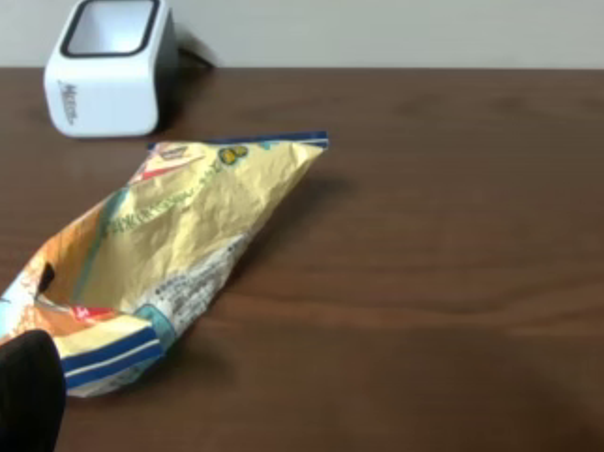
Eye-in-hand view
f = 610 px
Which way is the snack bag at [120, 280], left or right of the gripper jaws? left
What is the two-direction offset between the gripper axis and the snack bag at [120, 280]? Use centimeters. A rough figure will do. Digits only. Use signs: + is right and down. [-13, 12]
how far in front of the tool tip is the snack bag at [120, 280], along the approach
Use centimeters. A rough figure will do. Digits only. 19
